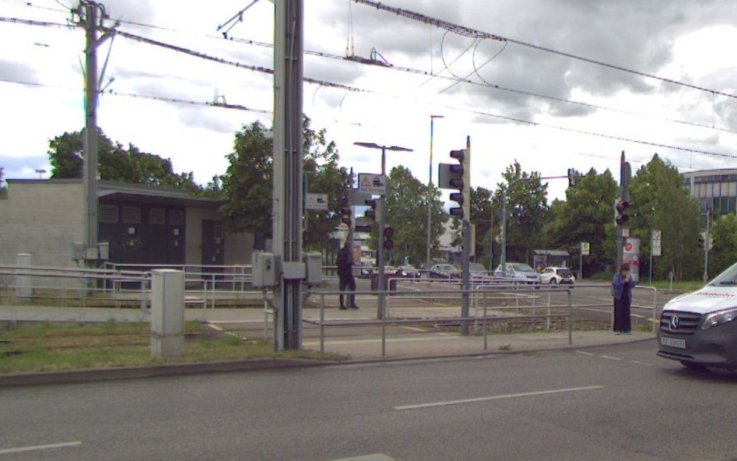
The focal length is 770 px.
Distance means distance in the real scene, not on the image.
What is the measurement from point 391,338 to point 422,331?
1645 mm

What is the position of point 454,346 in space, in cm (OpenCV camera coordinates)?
(142, 181, 1232)

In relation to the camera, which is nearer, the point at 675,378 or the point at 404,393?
the point at 404,393

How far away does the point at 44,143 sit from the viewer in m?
52.1

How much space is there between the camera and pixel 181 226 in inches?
1319

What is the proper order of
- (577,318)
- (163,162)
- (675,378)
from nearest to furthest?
1. (675,378)
2. (577,318)
3. (163,162)

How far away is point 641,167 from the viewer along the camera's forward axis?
74841mm

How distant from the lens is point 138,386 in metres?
8.81

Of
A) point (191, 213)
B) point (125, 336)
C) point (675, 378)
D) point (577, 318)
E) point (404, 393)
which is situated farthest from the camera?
point (191, 213)

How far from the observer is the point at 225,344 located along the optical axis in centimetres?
1203

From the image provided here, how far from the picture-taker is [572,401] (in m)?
7.89

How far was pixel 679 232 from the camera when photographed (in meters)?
61.6

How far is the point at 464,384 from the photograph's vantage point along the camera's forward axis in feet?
29.6

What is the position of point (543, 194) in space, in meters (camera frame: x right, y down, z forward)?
(17.43, -3.44, 74.77)

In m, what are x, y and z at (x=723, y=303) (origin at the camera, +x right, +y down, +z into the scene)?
(4.78, 0.94, 9.86)

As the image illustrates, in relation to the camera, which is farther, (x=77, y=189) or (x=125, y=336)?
(x=77, y=189)

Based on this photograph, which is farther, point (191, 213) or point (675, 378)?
point (191, 213)

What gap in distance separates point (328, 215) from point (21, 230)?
12.4m

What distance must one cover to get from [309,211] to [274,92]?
65.2 feet

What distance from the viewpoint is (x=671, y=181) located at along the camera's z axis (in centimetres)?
5990

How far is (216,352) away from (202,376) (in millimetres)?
1073

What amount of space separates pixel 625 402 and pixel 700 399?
88 centimetres

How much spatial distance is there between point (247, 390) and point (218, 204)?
84.0ft
